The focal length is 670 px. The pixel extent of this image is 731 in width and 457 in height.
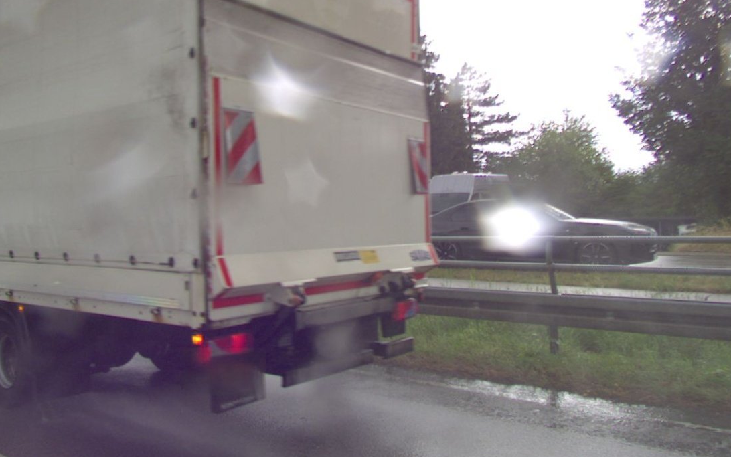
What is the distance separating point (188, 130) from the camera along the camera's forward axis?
3.67m

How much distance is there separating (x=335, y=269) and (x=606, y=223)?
254cm

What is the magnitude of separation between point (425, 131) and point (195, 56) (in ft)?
5.08

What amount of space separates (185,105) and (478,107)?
163 cm

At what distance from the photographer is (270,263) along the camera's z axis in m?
3.36

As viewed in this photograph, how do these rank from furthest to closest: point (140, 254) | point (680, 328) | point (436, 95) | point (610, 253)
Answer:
1. point (680, 328)
2. point (610, 253)
3. point (140, 254)
4. point (436, 95)

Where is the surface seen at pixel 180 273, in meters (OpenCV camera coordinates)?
(-1.06, 0.25, 3.73)

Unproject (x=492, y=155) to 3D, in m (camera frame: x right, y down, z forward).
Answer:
(0.55, -0.32, 3.06)

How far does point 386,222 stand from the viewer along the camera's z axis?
298cm

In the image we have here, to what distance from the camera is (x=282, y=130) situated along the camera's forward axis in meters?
3.32

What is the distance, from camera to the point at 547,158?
2.70 meters

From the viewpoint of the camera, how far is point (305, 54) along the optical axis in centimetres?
321

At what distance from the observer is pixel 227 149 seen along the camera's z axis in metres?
3.52

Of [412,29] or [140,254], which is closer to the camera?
[412,29]

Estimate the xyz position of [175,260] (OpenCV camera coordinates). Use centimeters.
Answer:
(-110, 18, 377)

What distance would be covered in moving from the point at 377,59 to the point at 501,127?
0.66 meters

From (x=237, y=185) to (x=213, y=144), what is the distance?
0.93 ft

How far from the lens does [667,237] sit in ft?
21.2

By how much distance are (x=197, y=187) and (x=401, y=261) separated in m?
1.36

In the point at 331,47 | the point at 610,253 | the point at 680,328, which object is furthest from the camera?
the point at 680,328

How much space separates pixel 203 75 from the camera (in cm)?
359

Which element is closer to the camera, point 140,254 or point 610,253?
point 140,254
